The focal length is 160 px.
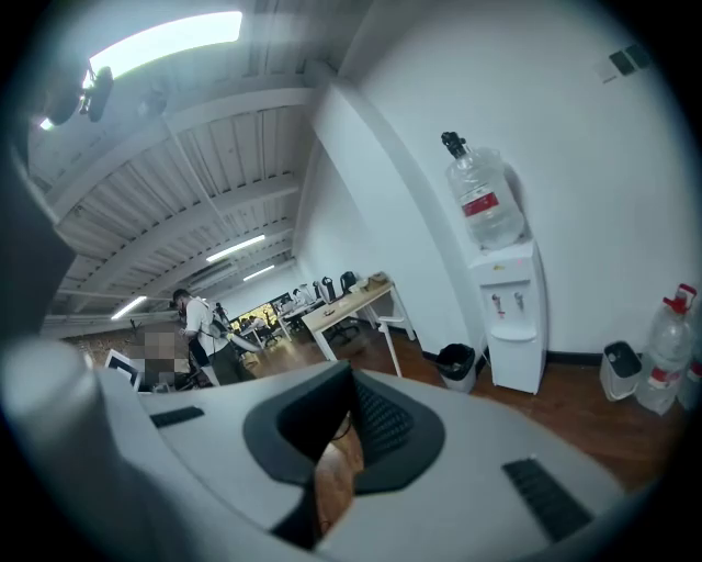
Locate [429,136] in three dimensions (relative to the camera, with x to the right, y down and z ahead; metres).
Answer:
(0.505, -0.894, 0.784)

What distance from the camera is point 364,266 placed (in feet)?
7.148

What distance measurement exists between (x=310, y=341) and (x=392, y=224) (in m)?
3.233

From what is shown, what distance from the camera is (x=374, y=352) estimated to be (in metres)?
1.968

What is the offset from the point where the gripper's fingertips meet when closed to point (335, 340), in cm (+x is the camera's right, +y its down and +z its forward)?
(-25.5, 110.9, 286.7)

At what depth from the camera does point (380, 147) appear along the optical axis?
2.848 ft

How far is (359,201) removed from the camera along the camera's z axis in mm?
1296

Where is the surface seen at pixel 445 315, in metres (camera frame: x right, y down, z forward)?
(0.666, 0.253, 1.026)

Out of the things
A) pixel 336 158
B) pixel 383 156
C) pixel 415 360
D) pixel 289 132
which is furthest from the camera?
pixel 289 132

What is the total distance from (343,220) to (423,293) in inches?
56.50

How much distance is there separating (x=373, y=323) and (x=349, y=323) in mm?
965

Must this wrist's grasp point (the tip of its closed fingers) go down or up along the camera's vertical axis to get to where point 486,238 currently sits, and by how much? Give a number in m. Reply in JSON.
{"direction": "up", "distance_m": 0.245}

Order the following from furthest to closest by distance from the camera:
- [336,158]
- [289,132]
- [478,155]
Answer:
[289,132], [336,158], [478,155]

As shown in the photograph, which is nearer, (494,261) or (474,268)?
(494,261)

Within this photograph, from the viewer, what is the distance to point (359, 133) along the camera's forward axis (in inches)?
36.52

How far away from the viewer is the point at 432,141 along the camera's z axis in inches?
30.90

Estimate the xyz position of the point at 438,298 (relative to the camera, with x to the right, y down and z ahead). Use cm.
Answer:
(60.1, 12.9, 102.9)

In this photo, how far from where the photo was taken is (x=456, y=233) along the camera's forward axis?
3.172 ft

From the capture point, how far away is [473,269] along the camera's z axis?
69.7 cm

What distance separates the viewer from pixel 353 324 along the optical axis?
130.84 inches

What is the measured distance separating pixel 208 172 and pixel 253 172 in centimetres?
68.9

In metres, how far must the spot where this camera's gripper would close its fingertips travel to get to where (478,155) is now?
0.920

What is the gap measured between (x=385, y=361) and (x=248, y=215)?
371.0 cm

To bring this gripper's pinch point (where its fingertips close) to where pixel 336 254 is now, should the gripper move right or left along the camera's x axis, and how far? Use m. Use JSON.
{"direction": "left", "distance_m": 0.215}

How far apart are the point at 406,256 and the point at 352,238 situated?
110.9cm

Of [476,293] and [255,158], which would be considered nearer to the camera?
[476,293]

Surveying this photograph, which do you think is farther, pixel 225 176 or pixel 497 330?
pixel 225 176
